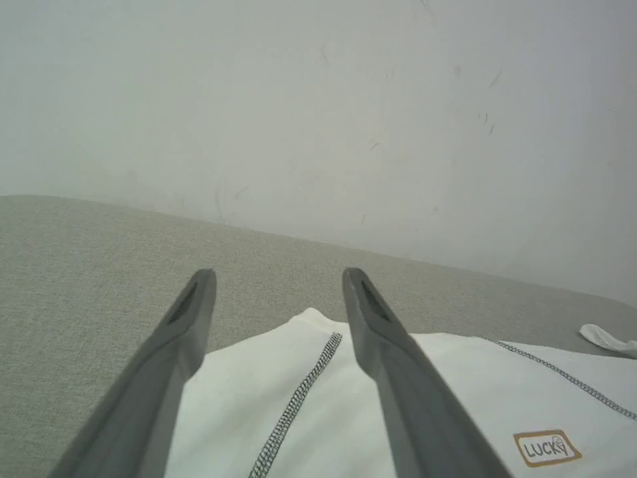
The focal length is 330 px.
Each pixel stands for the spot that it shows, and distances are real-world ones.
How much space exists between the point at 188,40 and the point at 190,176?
0.202 m

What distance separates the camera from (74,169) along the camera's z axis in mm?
498

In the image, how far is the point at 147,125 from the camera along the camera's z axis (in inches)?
18.86

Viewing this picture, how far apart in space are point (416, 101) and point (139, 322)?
1.580 ft

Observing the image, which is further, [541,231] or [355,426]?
[541,231]

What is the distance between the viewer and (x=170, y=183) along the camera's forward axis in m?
0.532

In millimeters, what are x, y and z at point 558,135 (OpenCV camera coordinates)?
(404, -174, 571)

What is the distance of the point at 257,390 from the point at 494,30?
55.8cm

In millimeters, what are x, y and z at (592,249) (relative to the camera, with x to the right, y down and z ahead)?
(573, 23, 716)

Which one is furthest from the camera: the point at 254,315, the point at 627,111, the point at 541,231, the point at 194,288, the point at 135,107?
the point at 541,231

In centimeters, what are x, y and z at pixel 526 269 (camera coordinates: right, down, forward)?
(43.7, 6.5, 72.3)

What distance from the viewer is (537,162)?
0.594 metres

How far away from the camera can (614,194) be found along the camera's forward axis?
64.9 centimetres

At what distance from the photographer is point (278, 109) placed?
0.492 meters

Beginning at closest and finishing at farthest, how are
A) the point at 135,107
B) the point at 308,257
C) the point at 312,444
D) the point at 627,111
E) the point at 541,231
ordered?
the point at 312,444
the point at 308,257
the point at 135,107
the point at 627,111
the point at 541,231

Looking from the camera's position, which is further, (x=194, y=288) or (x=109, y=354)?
(x=109, y=354)

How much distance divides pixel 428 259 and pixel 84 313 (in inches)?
23.33

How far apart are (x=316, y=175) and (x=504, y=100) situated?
1.045 feet

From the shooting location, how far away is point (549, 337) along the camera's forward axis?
37.7 cm

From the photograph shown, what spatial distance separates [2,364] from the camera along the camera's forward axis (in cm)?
18.2

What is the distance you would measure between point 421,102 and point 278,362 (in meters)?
0.451

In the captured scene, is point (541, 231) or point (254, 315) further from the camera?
point (541, 231)

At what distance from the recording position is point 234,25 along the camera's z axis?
428mm
